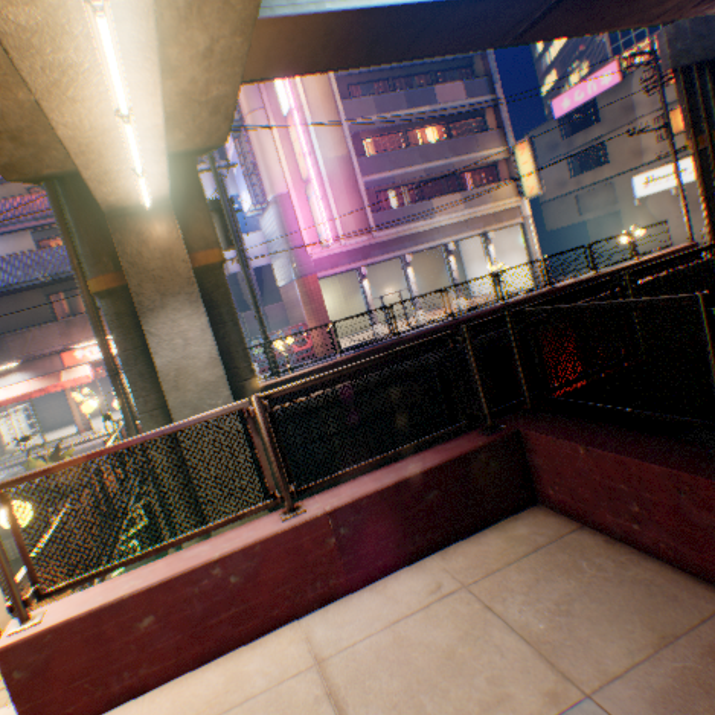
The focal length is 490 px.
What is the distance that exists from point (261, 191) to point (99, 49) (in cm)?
2327

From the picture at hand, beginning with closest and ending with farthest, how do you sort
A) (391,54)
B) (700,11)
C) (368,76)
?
(391,54), (700,11), (368,76)

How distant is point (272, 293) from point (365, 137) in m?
11.7

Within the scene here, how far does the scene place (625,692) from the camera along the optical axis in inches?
129

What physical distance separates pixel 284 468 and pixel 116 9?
4850 mm

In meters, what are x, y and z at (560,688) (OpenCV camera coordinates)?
(1.37, 2.25, 3.43)

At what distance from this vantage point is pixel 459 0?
362 inches

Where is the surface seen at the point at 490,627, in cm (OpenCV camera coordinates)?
(108, 222, 413)

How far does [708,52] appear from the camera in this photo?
57.2 feet

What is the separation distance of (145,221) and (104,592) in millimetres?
9183

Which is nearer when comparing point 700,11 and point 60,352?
point 700,11

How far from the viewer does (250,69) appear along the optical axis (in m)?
9.39

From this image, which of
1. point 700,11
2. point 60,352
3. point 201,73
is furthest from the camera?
point 60,352

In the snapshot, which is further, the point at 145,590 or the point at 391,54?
the point at 391,54

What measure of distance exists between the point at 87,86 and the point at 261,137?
2152 cm

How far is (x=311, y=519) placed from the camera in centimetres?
489

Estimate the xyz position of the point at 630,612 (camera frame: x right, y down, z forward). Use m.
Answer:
(2.10, 1.97, 3.91)

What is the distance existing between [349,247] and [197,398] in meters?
17.1

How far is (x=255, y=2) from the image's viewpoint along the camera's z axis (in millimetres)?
6076

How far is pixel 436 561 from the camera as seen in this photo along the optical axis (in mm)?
5212

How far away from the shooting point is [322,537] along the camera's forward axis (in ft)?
16.2

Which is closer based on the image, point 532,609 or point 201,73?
point 532,609

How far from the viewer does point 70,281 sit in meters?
22.9
